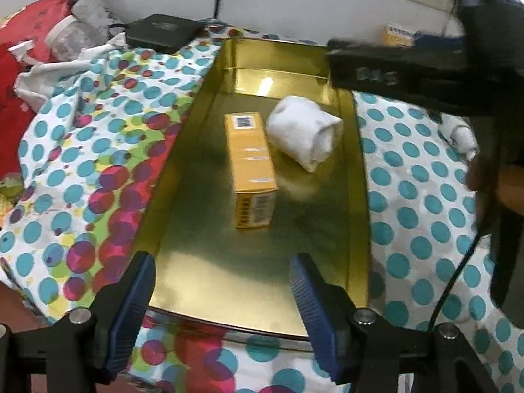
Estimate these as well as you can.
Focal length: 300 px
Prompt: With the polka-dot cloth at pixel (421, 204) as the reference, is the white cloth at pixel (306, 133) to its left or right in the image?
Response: Left.

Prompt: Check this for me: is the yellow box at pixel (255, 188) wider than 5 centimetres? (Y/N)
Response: N.

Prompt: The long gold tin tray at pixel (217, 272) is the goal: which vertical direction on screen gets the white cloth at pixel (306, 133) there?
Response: Down.

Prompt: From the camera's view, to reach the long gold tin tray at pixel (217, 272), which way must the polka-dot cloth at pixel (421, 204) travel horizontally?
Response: Left.

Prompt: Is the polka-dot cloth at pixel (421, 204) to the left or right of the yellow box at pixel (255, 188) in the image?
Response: Right.

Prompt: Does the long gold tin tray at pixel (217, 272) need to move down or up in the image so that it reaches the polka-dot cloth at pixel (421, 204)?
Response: Up.

